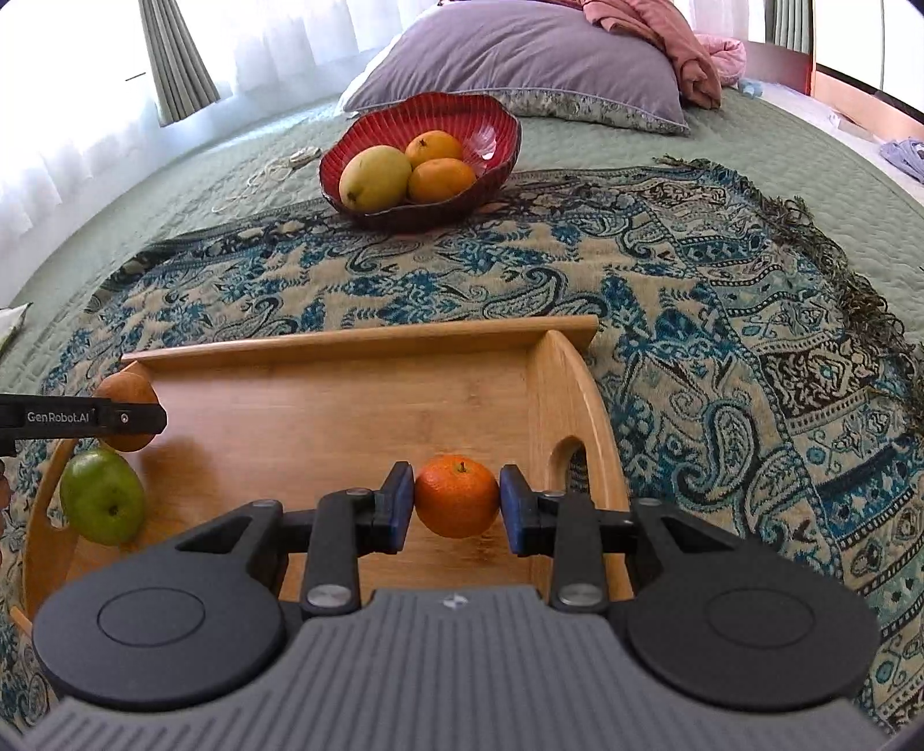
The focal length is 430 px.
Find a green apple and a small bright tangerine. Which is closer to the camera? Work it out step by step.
Green apple: at (101, 489), depth ≈ 16.6 cm
Small bright tangerine: at (457, 494), depth ≈ 12.9 cm
Compare the depths: 12.9 < 16.6
Closer to the camera: small bright tangerine
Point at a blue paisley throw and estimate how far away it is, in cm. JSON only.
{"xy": [758, 384], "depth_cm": 20.5}
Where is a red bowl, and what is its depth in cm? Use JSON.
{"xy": [479, 121], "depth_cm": 41.7}
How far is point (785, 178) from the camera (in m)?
0.402
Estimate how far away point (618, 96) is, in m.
0.547
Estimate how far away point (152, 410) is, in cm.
20.1
